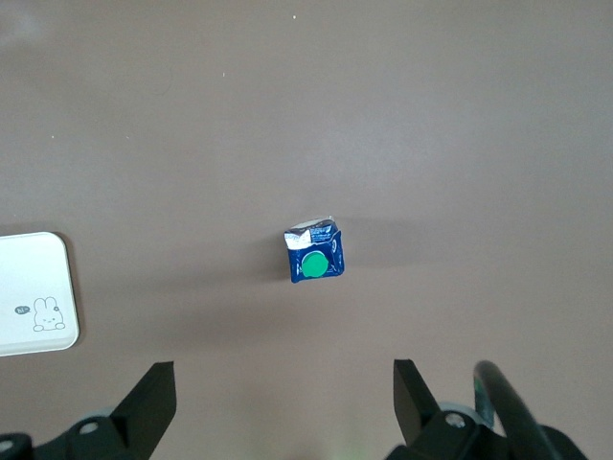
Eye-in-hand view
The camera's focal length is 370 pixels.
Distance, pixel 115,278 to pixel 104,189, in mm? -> 164 millimeters.
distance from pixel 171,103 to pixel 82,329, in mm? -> 450 millimeters.
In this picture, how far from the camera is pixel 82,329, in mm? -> 689 millimeters.
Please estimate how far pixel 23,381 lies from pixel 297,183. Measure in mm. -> 643 millimeters.
